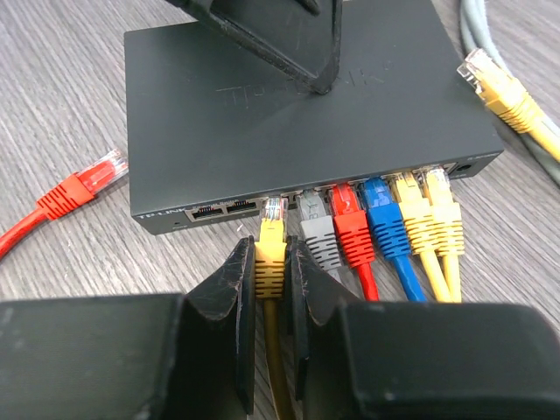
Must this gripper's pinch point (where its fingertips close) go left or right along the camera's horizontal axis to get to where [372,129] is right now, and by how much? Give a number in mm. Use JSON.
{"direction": "right", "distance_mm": 41}

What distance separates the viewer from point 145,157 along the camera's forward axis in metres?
0.14

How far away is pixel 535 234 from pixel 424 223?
6.2 cm

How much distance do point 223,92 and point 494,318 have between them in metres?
0.14

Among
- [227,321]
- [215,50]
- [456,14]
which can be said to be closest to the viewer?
[227,321]

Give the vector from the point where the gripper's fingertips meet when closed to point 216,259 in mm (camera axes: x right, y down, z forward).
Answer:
(-26, 4, 3)

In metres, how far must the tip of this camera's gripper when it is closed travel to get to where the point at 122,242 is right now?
0.07

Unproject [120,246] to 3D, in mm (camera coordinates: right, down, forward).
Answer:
(-73, 17, 154)

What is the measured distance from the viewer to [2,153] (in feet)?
0.56

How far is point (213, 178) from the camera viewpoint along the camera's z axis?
136mm

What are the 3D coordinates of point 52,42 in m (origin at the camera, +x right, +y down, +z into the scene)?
(-0.134, -0.098, 0.199)

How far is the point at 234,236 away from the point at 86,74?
129mm

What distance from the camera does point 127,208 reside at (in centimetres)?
16.1

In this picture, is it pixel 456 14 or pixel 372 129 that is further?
pixel 456 14

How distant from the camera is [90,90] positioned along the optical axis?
0.19m

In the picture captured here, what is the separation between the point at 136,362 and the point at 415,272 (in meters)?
0.14

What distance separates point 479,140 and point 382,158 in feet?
0.14

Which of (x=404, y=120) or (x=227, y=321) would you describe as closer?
(x=227, y=321)

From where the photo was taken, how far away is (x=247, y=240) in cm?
14.2

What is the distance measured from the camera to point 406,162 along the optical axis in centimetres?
14.1

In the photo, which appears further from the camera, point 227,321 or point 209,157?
point 209,157

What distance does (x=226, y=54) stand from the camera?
162 mm

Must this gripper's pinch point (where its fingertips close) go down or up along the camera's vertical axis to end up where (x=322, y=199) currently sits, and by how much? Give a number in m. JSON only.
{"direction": "up", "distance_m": 0.022}

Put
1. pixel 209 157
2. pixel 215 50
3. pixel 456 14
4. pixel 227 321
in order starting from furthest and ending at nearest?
pixel 456 14 → pixel 215 50 → pixel 209 157 → pixel 227 321

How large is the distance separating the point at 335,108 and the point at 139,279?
11.3 cm

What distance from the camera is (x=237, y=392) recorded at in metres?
0.07

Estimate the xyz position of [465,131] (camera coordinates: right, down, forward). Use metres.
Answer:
(0.079, -0.033, 0.146)
